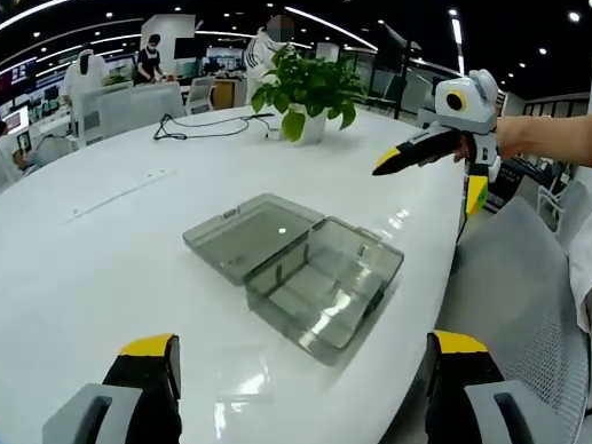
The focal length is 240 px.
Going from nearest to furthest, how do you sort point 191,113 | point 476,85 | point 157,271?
point 476,85 < point 157,271 < point 191,113

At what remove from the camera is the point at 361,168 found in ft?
2.00

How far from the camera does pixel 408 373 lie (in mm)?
189

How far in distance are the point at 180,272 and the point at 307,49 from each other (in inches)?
234.57

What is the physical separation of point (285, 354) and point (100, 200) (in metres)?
0.46

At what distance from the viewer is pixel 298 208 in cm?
35.4

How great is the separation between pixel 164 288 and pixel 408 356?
284mm

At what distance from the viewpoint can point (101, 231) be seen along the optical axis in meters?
0.30

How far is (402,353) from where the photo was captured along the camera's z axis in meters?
0.21

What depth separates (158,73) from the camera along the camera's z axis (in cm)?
274.0

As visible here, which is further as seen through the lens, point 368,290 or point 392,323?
point 368,290

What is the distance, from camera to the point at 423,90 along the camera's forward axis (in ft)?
14.05

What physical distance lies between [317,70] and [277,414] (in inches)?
28.61

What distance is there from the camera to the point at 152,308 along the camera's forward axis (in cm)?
22.1

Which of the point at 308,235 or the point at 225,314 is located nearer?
the point at 225,314

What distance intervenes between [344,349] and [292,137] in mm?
613

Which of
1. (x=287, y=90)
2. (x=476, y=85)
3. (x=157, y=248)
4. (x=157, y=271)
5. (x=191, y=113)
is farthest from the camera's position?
(x=191, y=113)

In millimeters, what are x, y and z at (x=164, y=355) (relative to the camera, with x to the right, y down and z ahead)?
(-53, 52, 75)

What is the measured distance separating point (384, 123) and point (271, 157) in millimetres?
1078

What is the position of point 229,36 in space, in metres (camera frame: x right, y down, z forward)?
(-1.484, -4.140, 4.025)

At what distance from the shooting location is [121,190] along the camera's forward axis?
0.41 m

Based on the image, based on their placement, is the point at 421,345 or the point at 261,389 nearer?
the point at 261,389

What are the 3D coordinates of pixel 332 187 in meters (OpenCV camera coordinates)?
(0.076, -0.073, 0.498)
